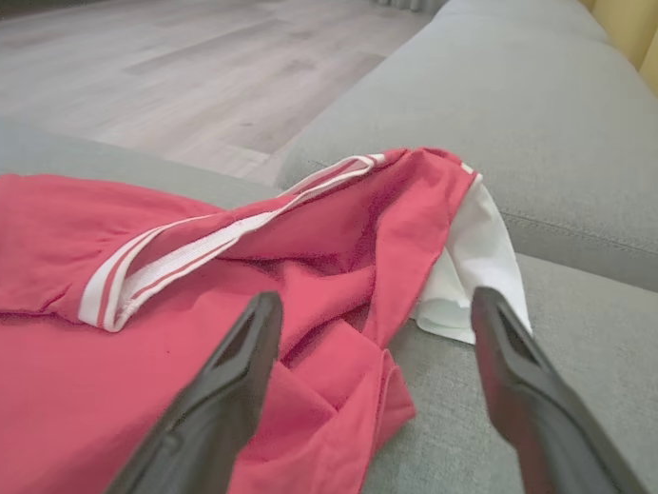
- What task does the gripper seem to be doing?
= Handling or picking up clothing
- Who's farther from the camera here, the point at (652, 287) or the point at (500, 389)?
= point at (652, 287)
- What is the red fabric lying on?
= The red fabric is lying on a grey sofa.
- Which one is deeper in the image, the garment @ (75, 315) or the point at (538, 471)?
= garment @ (75, 315)
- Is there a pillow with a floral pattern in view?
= No, there is no floral pillow in view.
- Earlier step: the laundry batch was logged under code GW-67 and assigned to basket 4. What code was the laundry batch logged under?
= The laundry batch was logged under code GW-67.
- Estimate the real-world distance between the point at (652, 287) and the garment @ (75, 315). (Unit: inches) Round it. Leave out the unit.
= 19
